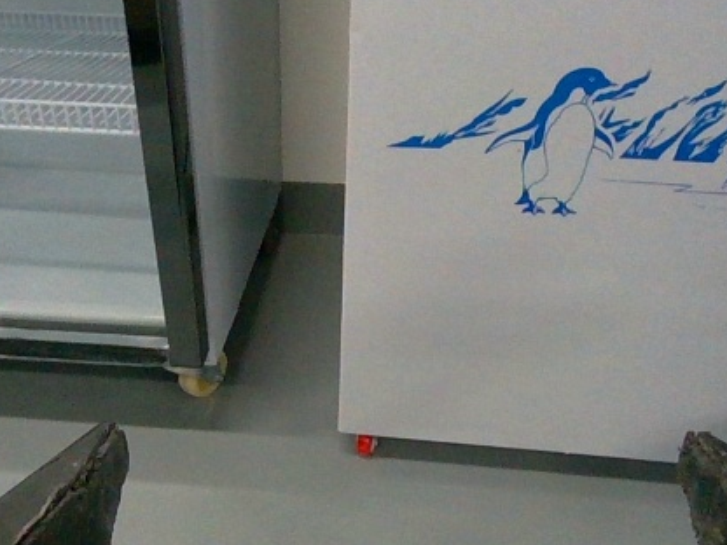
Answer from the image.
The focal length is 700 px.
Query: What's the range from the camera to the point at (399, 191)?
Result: 59 centimetres
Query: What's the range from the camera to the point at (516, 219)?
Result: 59 centimetres
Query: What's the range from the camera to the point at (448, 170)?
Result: 58 centimetres
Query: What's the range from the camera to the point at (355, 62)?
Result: 54 centimetres
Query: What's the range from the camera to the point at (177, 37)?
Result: 59 centimetres
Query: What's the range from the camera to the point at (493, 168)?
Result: 57 centimetres
